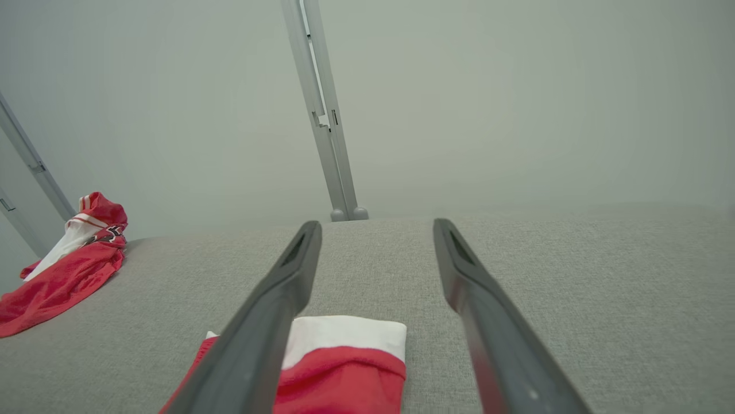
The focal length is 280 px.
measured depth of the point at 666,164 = 0.61 metres
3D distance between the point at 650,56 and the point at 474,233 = 0.56 metres
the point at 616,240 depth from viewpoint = 0.31 metres
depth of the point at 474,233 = 0.37 metres
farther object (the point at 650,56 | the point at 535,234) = the point at 650,56
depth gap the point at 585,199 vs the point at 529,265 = 0.37 metres
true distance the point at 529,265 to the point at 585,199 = 0.52 metres
